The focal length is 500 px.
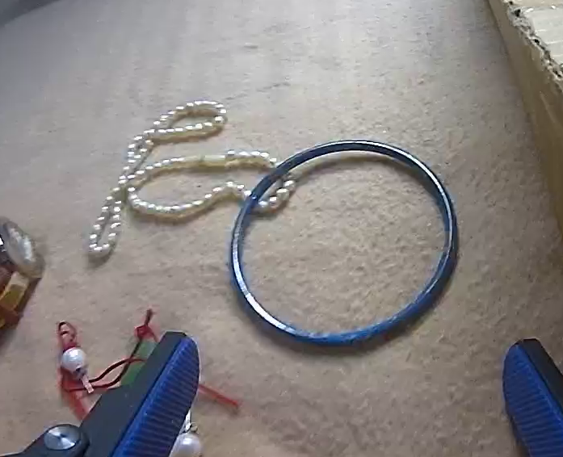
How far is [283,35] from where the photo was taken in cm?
22.0

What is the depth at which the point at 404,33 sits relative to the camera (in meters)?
0.193

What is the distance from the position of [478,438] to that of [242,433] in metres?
0.064

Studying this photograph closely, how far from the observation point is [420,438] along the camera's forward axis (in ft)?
0.373

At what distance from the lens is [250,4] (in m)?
0.248

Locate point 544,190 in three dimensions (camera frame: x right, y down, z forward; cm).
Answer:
(7.8, -1.1, 13.4)

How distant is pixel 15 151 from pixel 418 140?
0.734 feet

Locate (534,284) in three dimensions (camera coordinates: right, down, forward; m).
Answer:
(0.068, 0.016, 0.122)

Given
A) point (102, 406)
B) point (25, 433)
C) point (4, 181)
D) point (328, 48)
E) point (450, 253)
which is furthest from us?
point (4, 181)

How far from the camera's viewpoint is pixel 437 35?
0.185m

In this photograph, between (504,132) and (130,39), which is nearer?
(504,132)

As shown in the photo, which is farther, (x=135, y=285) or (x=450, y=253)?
(x=135, y=285)

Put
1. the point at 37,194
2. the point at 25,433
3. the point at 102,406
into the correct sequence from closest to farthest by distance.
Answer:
the point at 102,406 < the point at 25,433 < the point at 37,194

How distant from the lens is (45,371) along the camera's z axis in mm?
168

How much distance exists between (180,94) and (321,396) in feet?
0.504

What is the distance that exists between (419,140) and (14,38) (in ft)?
1.219

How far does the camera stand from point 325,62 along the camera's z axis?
20.0 cm

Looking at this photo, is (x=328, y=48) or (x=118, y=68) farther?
(x=118, y=68)

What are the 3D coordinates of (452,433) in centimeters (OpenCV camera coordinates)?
(4.1, 5.2, 11.1)

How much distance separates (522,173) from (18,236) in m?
0.197

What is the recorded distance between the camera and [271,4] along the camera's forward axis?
0.240 metres

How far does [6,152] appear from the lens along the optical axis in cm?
26.2

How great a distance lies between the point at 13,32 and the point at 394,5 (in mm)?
347
